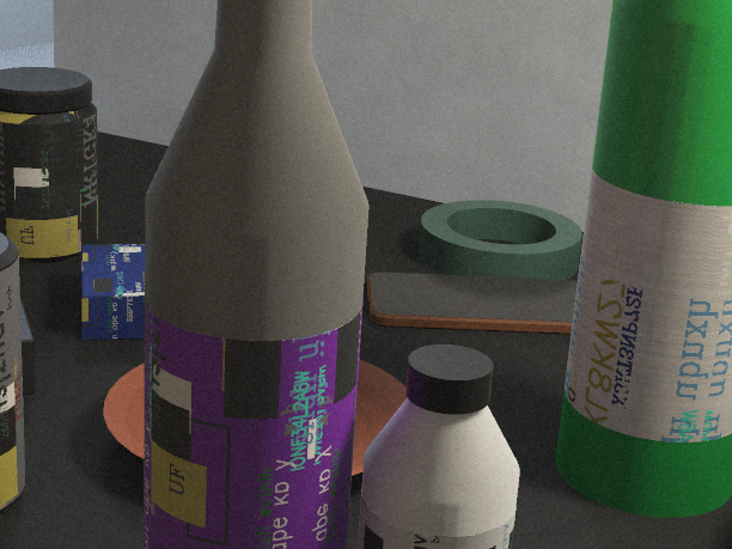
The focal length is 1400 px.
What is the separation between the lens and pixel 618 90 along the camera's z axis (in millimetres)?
613

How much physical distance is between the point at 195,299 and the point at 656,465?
285mm

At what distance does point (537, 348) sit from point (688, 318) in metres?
0.22

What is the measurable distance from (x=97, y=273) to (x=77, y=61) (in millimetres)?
742

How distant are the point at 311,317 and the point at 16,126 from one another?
1.556 ft

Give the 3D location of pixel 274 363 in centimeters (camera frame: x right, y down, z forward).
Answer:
(-3.0, 2.9, 45.9)

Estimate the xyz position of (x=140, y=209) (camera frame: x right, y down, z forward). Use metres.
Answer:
(-0.166, -0.047, 1.026)

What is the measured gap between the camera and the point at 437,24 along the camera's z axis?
51.88 inches

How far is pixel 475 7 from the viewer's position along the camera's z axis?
51.01 inches

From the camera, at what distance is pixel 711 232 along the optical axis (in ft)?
2.00

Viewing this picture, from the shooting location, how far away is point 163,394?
476 mm

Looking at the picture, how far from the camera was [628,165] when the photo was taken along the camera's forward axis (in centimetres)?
61.4

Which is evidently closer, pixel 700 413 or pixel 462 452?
pixel 462 452

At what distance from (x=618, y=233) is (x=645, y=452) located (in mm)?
105

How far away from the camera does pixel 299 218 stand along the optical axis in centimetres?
44.6

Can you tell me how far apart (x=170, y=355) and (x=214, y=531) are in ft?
0.21

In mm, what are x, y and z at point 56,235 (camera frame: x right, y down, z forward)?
(-201, -26, 905)

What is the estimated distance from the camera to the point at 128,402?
27.57 inches

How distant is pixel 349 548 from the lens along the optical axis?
0.62 m
